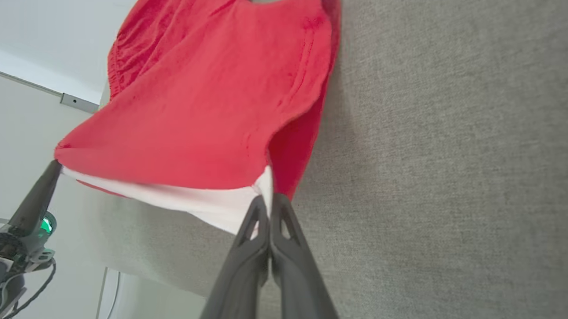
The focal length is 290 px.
How far is the point at column 443, row 49 from where the picture was taken? Roughly is fine.
151 mm
Can you measure the point at column 496, row 39 to the garment located at column 211, row 99? Roughly is fine.
180 mm
Estimate the camera's range to the garment located at column 211, row 99. Roughly is fine.
228 mm
What is the depth value of the point at column 512, row 20? Roughly is fine.
134 mm
So how far away from us is the point at column 206, row 205 in this picture? Roughly is fine.
183 mm
How far is it from the point at column 512, row 20 over to the point at column 443, row 49? Roughly is fine.
29 mm
Which is nearer to the camera, would you say: the point at column 328, row 233 or the point at column 439, row 258?
the point at column 439, row 258
